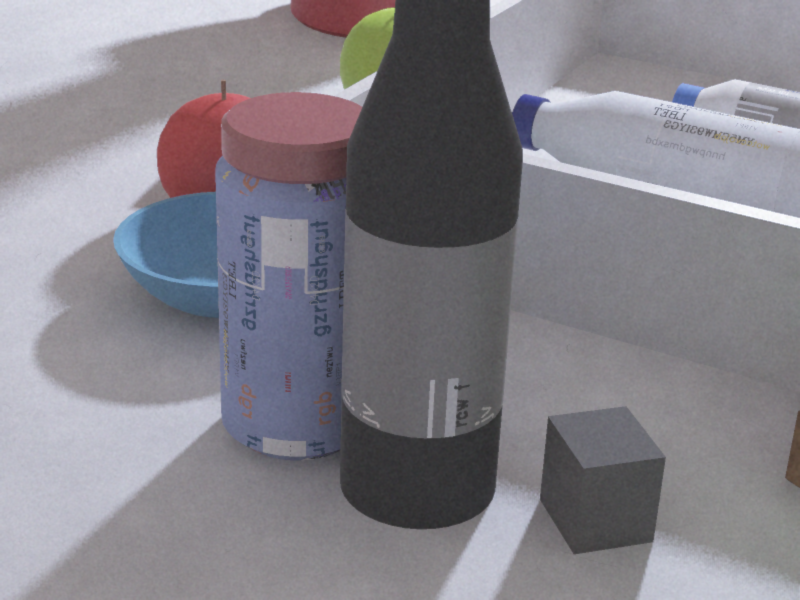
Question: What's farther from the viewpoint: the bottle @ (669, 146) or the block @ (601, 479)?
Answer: bottle

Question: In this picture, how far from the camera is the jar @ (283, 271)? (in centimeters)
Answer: 52.8

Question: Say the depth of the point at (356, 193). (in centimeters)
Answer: 49.1

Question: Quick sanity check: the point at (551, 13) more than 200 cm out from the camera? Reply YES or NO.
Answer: NO

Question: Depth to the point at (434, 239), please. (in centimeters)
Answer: 48.2

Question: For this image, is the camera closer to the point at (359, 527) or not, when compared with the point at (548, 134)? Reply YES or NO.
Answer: YES

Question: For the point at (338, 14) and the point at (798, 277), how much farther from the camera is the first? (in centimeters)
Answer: 41.5

